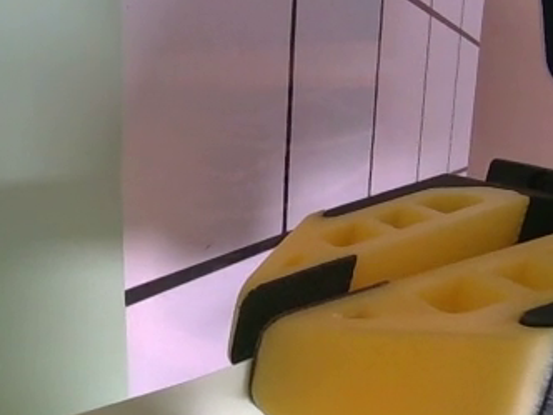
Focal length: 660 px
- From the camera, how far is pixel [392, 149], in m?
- 0.346 m
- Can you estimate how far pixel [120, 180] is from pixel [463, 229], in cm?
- 7.0 cm
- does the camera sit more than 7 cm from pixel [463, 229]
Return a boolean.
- true
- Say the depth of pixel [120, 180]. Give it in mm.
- 140 mm
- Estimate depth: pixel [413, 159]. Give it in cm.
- 39.7 cm
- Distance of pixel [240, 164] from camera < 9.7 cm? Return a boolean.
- false
